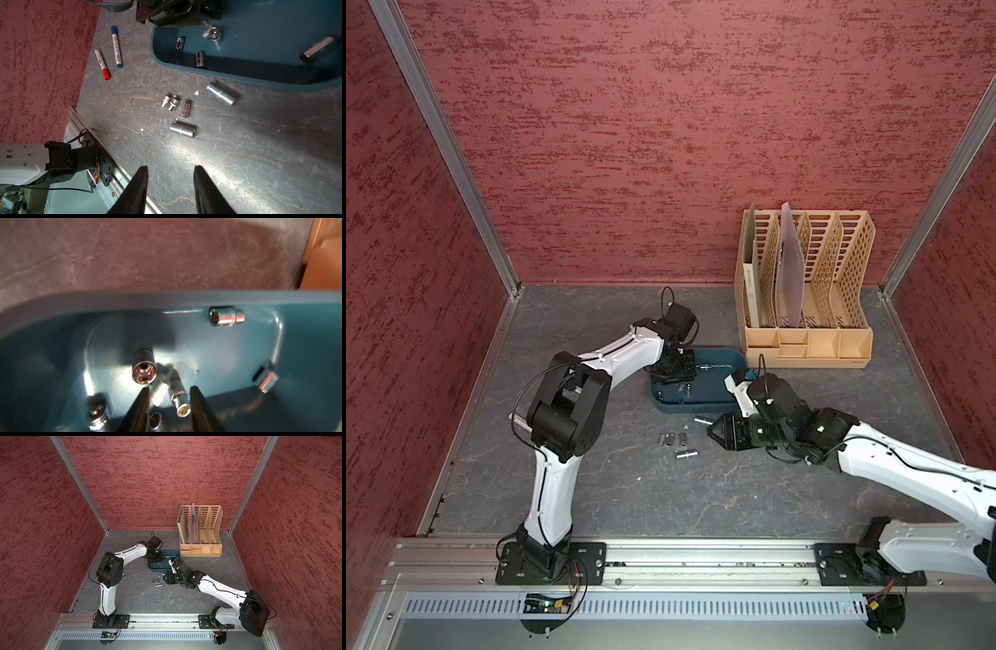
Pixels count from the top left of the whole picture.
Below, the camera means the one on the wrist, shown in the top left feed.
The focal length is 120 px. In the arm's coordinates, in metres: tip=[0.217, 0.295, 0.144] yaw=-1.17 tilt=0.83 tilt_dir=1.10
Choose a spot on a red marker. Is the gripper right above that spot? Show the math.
Red marker: at (102, 63)
Going straight down, the gripper lands at: (214, 147)
Error right in the picture ≈ -0.352 m
Error up in the picture ≈ 0.222 m
Picture right, in the arm's axes = (cos(yaw), sin(yaw)) = (cos(-1.17), sin(-1.17)) = (0.390, -0.921)
Picture up, in the arm's axes = (-sin(yaw), cos(yaw)) = (0.921, 0.390)
Move = error right * picture right + error up * picture up = -0.352 * (0.390, -0.921) + 0.222 * (0.921, 0.390) = (0.067, 0.411) m
New position = tip + move = (0.217, 0.295) + (0.067, 0.411) = (0.284, 0.706) m
Distance to move = sqrt(0.067^2 + 0.411^2) = 0.416 m
Lined up (within 0.02 m)? 0.416 >= 0.02, so no
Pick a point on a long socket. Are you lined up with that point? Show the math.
Long socket: at (222, 93)
Going straight down, the gripper lands at: (214, 147)
Error right in the picture ≈ 0.020 m
Error up in the picture ≈ 0.080 m
Picture right, in the arm's axes = (cos(yaw), sin(yaw)) = (cos(-1.17), sin(-1.17)) = (0.390, -0.921)
Picture up, in the arm's axes = (-sin(yaw), cos(yaw)) = (0.921, 0.390)
Move = error right * picture right + error up * picture up = 0.020 * (0.390, -0.921) + 0.080 * (0.921, 0.390) = (0.081, 0.013) m
New position = tip + move = (0.217, 0.295) + (0.081, 0.013) = (0.298, 0.308) m
Distance to move = sqrt(0.081^2 + 0.013^2) = 0.082 m
Lined up (within 0.02 m)? 0.082 >= 0.02, so no
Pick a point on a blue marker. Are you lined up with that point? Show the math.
Blue marker: at (116, 47)
Going straight down, the gripper lands at: (214, 147)
Error right in the picture ≈ -0.276 m
Error up in the picture ≈ 0.253 m
Picture right, in the arm's axes = (cos(yaw), sin(yaw)) = (cos(-1.17), sin(-1.17)) = (0.390, -0.921)
Picture up, in the arm's axes = (-sin(yaw), cos(yaw)) = (0.921, 0.390)
Move = error right * picture right + error up * picture up = -0.276 * (0.390, -0.921) + 0.253 * (0.921, 0.390) = (0.125, 0.353) m
New position = tip + move = (0.217, 0.295) + (0.125, 0.353) = (0.342, 0.648) m
Distance to move = sqrt(0.125^2 + 0.353^2) = 0.374 m
Lined up (within 0.02 m)? 0.374 >= 0.02, so no
